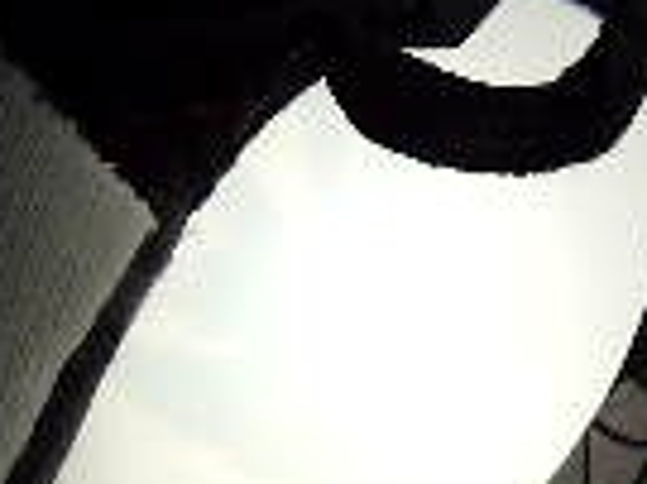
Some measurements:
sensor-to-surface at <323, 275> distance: 0.169 m
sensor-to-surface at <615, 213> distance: 0.236 m
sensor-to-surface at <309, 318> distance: 0.166 m
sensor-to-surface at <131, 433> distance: 0.143 m
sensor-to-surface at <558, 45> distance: 0.215 m
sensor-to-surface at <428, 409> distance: 0.173 m
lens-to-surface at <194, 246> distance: 0.163 m
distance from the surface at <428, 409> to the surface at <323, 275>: 0.092 m
